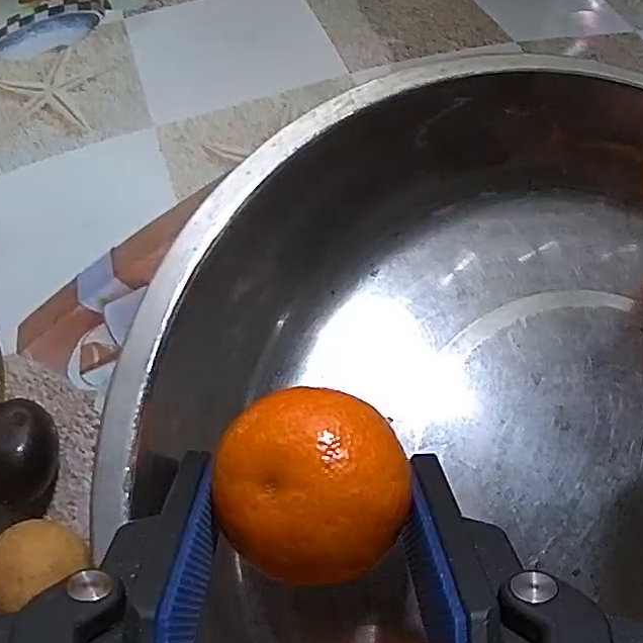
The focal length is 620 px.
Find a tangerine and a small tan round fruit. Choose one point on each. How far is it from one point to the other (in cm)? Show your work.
Tangerine: pixel (311, 471), depth ≈ 10.0 cm
Small tan round fruit: pixel (36, 554), depth ≈ 11.7 cm
Offset across the image ≈ 6.4 cm
Depth offset = 11.7 − 10.0 = 1.7 cm
Total distance = √(offset across the image² + depth offset²) = √(6.4² + 1.7²) = 6.6 cm
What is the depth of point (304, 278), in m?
0.15
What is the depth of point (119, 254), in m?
0.17
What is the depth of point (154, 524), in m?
0.10
